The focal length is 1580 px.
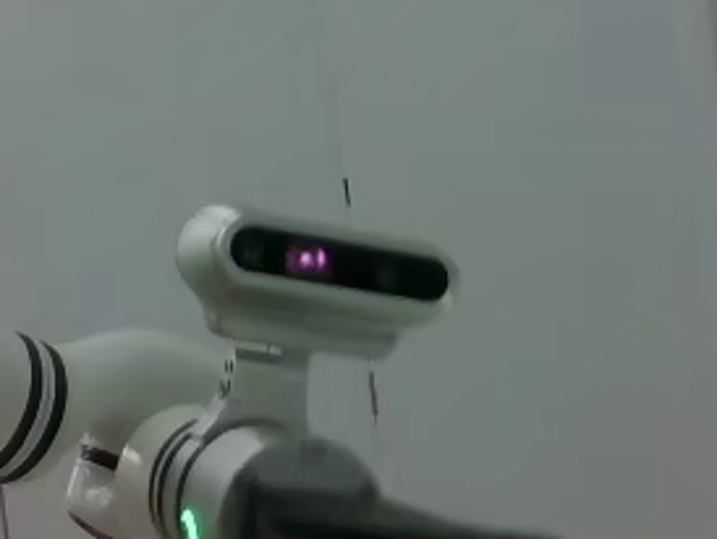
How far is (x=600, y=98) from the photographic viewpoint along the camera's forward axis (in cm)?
150.0

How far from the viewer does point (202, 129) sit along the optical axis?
1516 mm

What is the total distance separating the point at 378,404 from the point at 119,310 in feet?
0.867

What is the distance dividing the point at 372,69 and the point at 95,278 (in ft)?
1.094

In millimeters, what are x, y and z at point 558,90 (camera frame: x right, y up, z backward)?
(190, 171, -1503)

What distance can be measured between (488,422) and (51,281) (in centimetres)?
43.9

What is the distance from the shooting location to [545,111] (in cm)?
150.3

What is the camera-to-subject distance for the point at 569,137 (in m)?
1.503

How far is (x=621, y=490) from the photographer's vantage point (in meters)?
1.502

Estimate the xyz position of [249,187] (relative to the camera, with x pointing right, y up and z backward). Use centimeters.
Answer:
(-10.4, 7.9, -151.5)

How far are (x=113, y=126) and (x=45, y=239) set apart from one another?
0.126 meters

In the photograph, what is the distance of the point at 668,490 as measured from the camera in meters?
1.500

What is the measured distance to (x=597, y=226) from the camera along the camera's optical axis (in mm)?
1503

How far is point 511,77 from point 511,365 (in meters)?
0.274

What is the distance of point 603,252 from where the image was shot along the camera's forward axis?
4.931 ft

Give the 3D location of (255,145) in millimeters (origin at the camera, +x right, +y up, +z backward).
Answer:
(-99, 119, -1514)

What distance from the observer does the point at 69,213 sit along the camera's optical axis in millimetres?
1519
